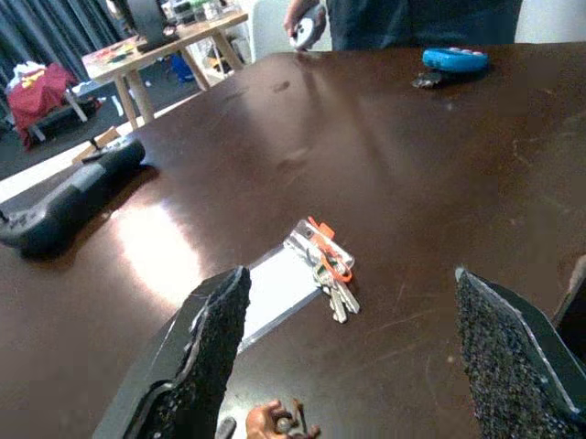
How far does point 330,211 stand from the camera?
32.8 cm

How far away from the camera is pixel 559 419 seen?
0.064 meters

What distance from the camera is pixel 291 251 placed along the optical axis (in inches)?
11.92

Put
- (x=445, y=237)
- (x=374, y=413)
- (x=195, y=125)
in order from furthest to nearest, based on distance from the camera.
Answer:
(x=195, y=125) → (x=445, y=237) → (x=374, y=413)

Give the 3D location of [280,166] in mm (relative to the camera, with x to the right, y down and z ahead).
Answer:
(-19, -60, 437)

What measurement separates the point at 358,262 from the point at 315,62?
22.39 inches

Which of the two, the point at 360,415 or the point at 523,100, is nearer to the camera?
the point at 360,415

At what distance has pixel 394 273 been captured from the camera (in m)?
0.250

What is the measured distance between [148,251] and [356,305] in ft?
0.776

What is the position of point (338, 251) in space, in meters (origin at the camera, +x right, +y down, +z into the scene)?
(0.031, 0.025, 0.284)

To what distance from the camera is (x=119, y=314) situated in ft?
1.040

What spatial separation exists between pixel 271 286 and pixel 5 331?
27.6 cm

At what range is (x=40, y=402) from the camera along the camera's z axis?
26.6 centimetres

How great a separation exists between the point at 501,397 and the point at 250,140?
48.9cm

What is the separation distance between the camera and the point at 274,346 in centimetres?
23.9

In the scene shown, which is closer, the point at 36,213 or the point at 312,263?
the point at 312,263

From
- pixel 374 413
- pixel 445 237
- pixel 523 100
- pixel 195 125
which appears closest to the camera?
pixel 374 413

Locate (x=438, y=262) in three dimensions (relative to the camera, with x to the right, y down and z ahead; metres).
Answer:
(0.092, 0.029, 0.245)

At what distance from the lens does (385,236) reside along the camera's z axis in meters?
0.280

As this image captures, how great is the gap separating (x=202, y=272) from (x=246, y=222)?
0.067m

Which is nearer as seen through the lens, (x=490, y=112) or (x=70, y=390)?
(x=70, y=390)

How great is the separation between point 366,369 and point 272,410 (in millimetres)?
56

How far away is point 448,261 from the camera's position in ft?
0.798
